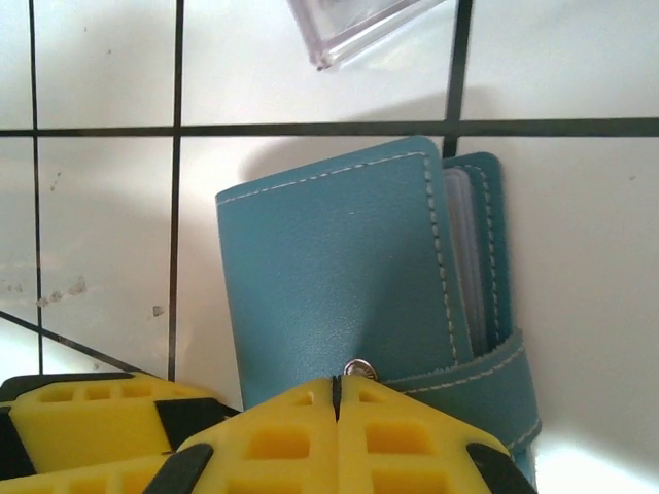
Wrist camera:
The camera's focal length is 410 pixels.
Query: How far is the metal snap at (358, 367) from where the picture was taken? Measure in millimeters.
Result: I'd say 98 mm.
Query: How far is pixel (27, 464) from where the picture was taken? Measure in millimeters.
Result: I'd say 117 mm.
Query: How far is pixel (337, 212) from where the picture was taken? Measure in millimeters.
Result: I'd say 97 mm.
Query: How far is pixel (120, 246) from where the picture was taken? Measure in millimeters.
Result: I'd say 171 mm.
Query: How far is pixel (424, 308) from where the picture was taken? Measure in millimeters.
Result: I'd say 88 mm.
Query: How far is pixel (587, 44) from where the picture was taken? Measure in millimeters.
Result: I'd say 87 mm.
